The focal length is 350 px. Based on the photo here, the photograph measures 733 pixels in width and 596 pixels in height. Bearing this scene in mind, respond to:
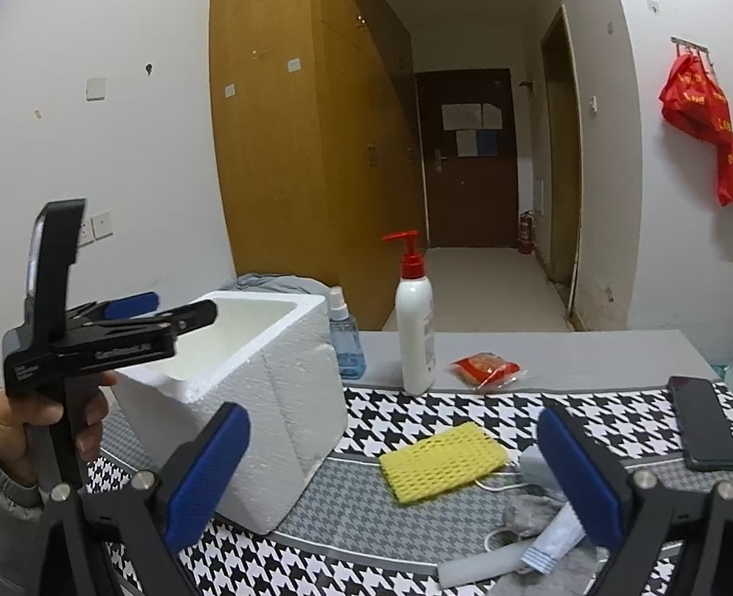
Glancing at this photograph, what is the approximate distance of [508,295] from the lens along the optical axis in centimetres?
250.1

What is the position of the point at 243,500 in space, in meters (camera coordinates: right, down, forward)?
(-0.098, 0.155, 0.223)

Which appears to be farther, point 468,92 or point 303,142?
point 468,92

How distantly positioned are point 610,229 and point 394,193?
1608 millimetres

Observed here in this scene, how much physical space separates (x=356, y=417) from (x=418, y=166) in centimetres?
344.1

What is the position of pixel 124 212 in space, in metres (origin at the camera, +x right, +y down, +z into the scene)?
(-0.921, -0.325, 1.047)

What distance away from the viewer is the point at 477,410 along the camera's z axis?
1.228ft

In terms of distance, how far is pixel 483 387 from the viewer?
0.394 metres

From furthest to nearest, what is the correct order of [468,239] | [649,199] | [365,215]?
1. [468,239]
2. [365,215]
3. [649,199]

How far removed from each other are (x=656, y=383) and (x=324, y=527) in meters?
0.444

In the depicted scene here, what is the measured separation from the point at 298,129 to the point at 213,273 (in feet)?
2.555

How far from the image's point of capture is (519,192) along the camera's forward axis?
339.3cm

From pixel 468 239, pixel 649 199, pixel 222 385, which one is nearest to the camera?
pixel 222 385

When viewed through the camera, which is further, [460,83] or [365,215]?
[460,83]

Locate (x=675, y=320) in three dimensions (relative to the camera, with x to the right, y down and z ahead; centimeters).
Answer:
(128.9, 8.8, 101.4)

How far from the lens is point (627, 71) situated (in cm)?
80.7

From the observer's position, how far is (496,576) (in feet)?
0.607

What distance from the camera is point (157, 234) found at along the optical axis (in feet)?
3.999

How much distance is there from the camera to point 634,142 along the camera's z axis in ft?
2.991

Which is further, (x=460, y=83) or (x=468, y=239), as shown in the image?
(x=468, y=239)

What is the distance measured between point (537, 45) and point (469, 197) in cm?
186.5

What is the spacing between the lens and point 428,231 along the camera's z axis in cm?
390.1

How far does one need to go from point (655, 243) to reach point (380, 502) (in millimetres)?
1336
